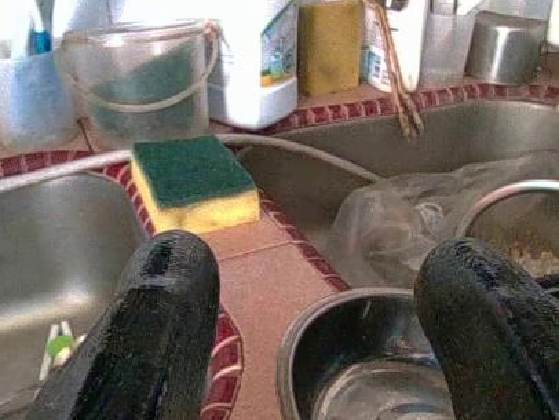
Determine the distance from the spot at (439,35) to the spot at (263,278). Measure in centimeters. Spell it out.
Forty centimetres

Depth reading at the spot at (263,278)? Measure in centimeters. Spell it out.
Thirty-two centimetres

please estimate depth for the spot at (289,73)
Measure in centimeters. Spell it out.
Fifty-one centimetres

